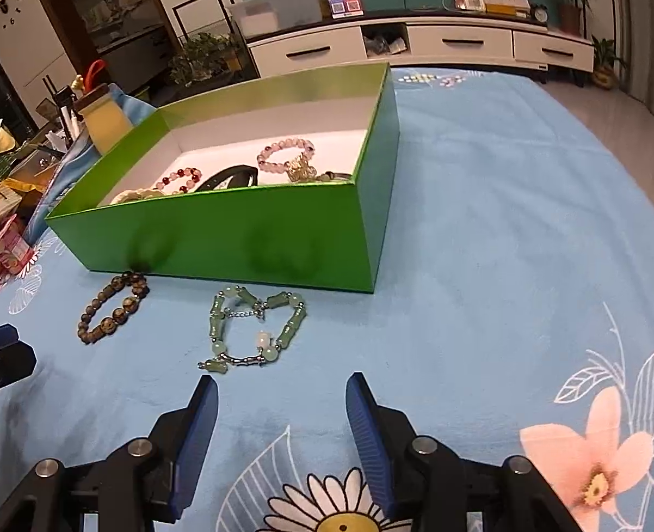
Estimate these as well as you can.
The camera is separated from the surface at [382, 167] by 19.8 centimeters.
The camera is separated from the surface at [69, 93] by 43.1 centimeters.
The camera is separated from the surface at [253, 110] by 32.9 centimeters.
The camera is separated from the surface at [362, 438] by 9.4 centimeters.
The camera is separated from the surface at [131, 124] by 43.6 centimeters.
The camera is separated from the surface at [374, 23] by 140.3 centimeters.
